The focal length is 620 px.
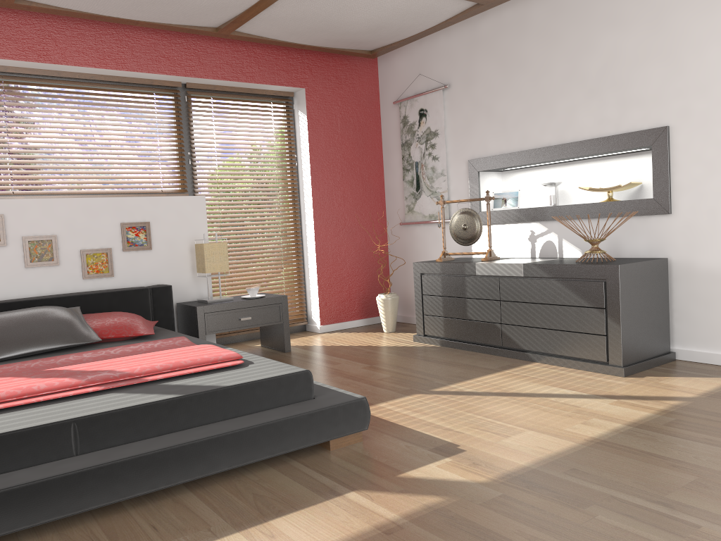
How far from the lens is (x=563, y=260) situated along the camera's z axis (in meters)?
3.90

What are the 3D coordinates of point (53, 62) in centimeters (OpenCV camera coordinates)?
(-206, -139, 418)

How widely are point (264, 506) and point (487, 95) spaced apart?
3638 millimetres

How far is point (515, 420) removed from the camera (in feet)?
8.99

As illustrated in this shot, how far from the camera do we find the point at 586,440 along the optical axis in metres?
2.45

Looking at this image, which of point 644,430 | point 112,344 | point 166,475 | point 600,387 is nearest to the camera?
point 166,475

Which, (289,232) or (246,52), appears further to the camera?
(289,232)

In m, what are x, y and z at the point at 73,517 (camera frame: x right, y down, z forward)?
(-0.93, 0.80, 2.03)

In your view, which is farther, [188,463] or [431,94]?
[431,94]

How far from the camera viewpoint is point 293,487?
85.3 inches

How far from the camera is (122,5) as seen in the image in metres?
3.83

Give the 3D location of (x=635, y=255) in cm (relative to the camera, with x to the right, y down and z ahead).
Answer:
(170, -9, 387)

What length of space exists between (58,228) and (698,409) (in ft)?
12.6

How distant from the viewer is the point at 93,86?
455 cm

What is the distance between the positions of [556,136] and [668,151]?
806 millimetres

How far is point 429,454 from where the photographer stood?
2.40 m

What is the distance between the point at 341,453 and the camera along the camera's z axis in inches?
97.2

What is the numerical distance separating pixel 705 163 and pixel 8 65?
4380 mm

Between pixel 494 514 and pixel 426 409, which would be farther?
pixel 426 409

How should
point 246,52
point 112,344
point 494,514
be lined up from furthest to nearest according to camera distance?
point 246,52 > point 112,344 > point 494,514

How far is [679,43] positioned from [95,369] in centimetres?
350

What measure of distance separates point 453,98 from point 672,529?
12.8ft

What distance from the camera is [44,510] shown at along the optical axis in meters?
1.87
